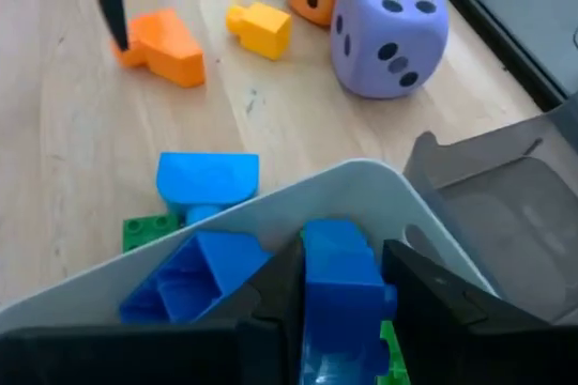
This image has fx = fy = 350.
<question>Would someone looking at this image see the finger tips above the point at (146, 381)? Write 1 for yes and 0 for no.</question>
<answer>1</answer>
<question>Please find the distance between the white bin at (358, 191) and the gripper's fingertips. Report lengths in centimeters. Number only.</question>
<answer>9.1</answer>
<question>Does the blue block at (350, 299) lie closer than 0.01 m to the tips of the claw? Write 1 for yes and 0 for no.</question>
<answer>0</answer>
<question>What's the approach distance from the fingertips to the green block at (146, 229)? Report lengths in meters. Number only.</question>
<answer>0.094</answer>
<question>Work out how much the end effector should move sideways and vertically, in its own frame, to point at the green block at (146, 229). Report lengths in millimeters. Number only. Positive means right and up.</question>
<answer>(-113, -38)</answer>
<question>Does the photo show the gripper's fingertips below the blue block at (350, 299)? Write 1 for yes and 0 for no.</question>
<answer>0</answer>
